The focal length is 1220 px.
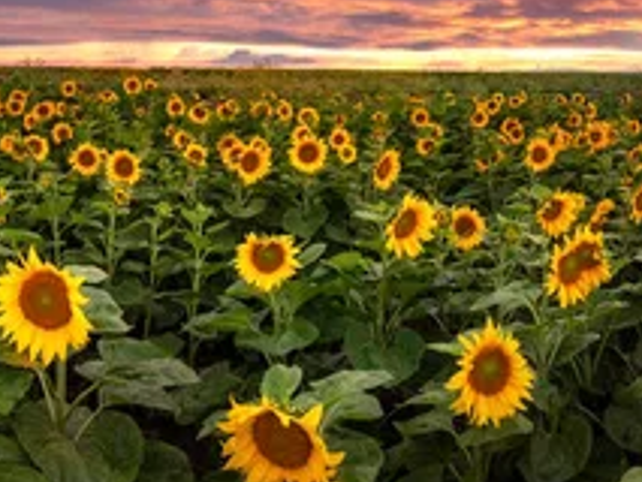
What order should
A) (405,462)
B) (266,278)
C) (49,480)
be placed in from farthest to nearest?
(266,278) → (405,462) → (49,480)

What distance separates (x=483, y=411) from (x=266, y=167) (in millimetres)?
5478

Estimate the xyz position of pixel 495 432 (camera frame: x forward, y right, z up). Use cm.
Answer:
(396, 55, -61)

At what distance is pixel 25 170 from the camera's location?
1086cm

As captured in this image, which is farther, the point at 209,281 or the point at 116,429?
the point at 209,281

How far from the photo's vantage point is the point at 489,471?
470cm

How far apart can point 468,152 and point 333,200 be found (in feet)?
13.7

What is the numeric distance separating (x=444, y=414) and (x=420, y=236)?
6.09 ft

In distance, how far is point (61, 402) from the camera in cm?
372

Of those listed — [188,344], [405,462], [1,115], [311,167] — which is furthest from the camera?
[1,115]

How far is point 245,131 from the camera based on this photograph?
1608cm

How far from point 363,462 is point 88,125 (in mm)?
11051

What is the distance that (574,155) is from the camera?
1208 cm

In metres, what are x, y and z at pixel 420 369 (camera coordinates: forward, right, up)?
(5.64, 0.45, -0.58)

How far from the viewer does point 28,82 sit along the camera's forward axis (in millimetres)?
28272

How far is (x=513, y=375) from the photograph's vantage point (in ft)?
13.0

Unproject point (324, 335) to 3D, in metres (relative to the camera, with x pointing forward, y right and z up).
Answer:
(5.69, 0.01, -0.44)

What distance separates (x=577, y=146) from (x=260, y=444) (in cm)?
983

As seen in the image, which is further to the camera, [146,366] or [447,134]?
[447,134]

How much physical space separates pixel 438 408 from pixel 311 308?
1.74 m

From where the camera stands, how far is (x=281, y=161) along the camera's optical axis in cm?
1118

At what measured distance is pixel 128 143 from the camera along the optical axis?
497 inches

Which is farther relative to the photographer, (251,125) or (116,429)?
(251,125)
